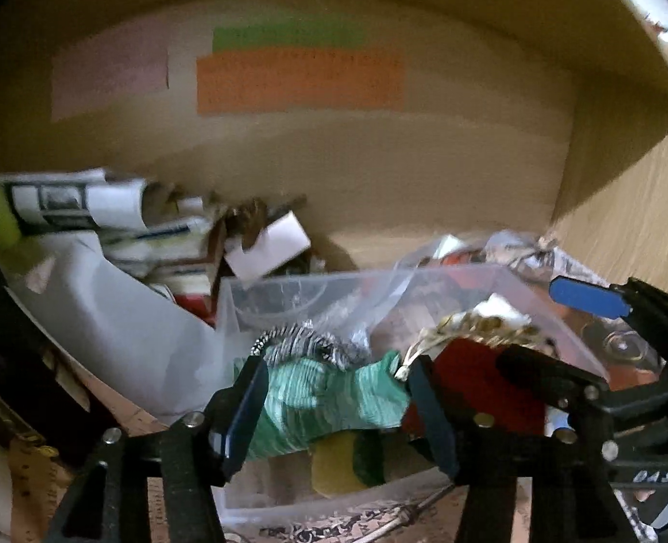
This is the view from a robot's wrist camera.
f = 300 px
the point at (416, 494) camera depth: 14.6 cm.
the point at (441, 74) camera depth: 25.9 cm.
the point at (487, 394) camera depth: 12.4 cm.
